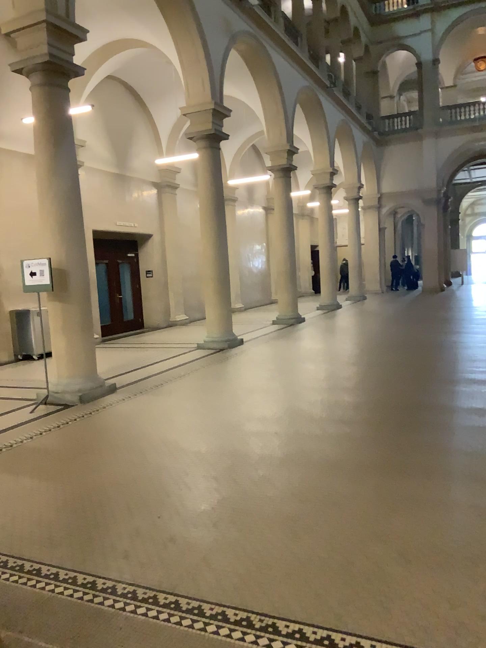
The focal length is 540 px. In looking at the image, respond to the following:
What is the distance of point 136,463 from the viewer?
14.3 feet

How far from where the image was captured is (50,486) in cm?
399

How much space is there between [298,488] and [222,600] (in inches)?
50.6

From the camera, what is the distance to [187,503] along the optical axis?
11.7 ft

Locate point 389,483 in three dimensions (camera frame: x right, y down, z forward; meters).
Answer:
(1.01, 1.14, 3.69)

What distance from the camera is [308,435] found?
4.77 meters

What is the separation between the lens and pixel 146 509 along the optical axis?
11.5 feet

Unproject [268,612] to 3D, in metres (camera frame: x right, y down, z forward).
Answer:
(0.12, 1.32, 2.40)

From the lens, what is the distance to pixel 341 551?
2865 mm

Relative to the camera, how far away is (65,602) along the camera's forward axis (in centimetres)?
257

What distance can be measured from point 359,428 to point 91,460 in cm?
236

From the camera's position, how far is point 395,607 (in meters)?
2.39

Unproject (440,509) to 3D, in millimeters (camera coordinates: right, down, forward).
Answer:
(1212, 1171, 3281)

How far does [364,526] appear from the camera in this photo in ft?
10.2
